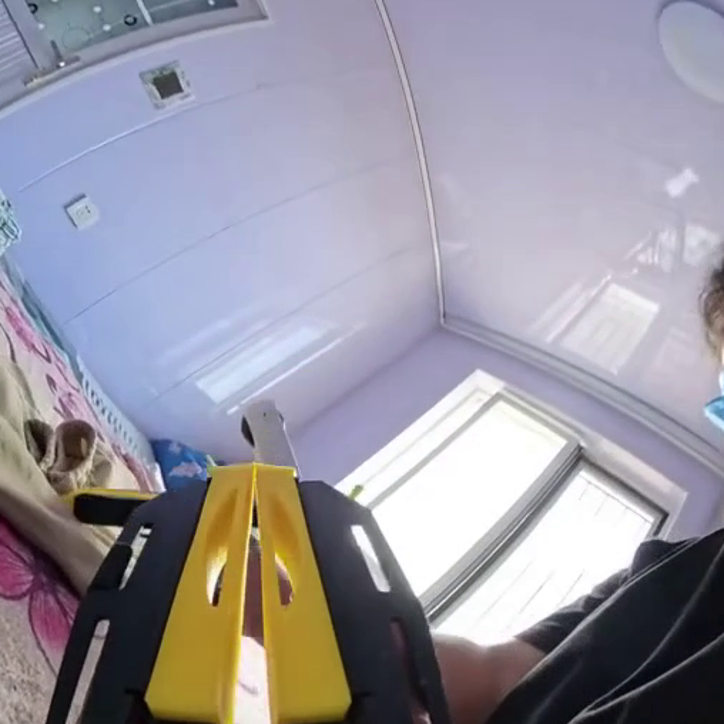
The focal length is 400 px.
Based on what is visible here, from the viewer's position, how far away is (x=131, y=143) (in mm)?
1624

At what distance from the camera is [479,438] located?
282.7cm

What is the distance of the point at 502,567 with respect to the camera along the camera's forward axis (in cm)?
224.0

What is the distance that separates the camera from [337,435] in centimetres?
289.6

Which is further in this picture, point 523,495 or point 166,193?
point 523,495

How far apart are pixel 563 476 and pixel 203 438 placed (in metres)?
2.476

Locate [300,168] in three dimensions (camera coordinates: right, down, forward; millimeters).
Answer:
(-309, -1165, 2307)

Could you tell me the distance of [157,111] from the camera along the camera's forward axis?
5.436 ft

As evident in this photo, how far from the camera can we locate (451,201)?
2.992 meters

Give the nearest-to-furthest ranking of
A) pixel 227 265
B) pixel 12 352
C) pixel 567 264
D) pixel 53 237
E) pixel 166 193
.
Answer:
pixel 12 352 < pixel 53 237 < pixel 166 193 < pixel 227 265 < pixel 567 264

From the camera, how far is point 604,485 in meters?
2.586

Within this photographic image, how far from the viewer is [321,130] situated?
7.588ft

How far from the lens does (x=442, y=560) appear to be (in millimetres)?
2159

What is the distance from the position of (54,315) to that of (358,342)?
209.1 cm

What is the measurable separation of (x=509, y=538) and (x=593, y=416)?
44.75 inches

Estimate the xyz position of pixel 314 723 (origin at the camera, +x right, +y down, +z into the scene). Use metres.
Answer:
(-0.004, 0.059, 0.049)

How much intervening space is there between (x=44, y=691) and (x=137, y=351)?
82.58 inches

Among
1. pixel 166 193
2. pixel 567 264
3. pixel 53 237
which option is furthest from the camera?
pixel 567 264

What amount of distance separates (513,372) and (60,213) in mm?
3184

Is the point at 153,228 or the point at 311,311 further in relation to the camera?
the point at 311,311

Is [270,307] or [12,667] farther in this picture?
[270,307]

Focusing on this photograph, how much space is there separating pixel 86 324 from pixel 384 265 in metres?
2.061

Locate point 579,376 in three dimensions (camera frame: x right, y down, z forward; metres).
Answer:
(1.680, 0.033, 2.959)
